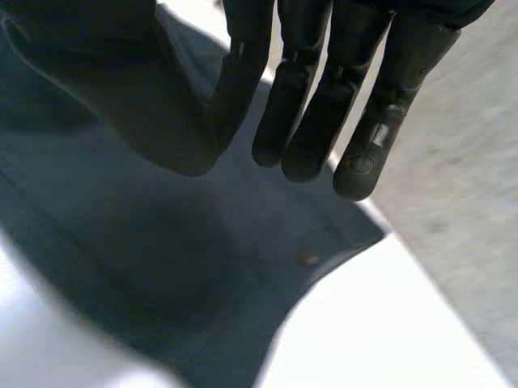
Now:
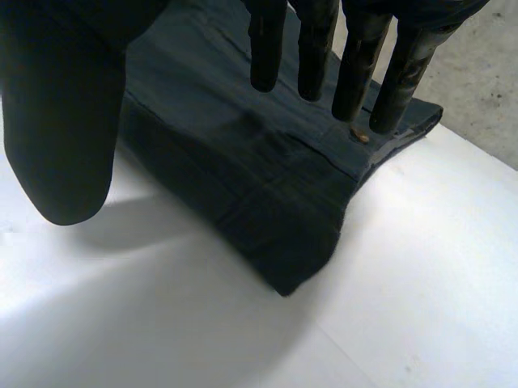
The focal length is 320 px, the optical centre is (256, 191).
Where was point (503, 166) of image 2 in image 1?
[427, 283]
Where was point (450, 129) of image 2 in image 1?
[397, 236]
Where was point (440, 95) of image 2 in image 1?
[397, 205]
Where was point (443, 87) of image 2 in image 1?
[402, 199]
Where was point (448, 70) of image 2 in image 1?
[409, 187]
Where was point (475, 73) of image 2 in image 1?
[428, 199]
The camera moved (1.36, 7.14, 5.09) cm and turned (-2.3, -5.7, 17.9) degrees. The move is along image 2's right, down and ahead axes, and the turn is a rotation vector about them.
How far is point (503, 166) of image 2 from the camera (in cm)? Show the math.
Same point in image 1: (427, 283)
Lens distortion: small
Without the rotation = (427, 283) rotated by (2.3, 5.7, -17.9) degrees = (488, 210)
Disparity in y = 210 - 166 = 44 px
Pixels from centre = 210 - 191 = 19 px
Depth = (focal length * move down - pixels from centre * move ahead) / disparity = (320 * 7.14 - 19 * 5.09) / 44 = (2284.8 - 96.71) / 44 = 2188.09 / 44 = 49.7 cm
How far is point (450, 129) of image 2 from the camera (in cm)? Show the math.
Same point in image 1: (397, 236)
Lens distortion: small
Without the rotation = (397, 236) rotated by (2.3, 5.7, -17.9) degrees = (442, 172)
Disparity in y = 172 - 129 = 43 px
Pixels from centre = 172 - 191 = -19 px
Depth = (focal length * move down - pixels from centre * move ahead) / disparity = (320 * 7.14 - (-19) * 5.09) / 43 = (2284.8 - (-96.71)) / 43 = 2381.51 / 43 = 55.4 cm
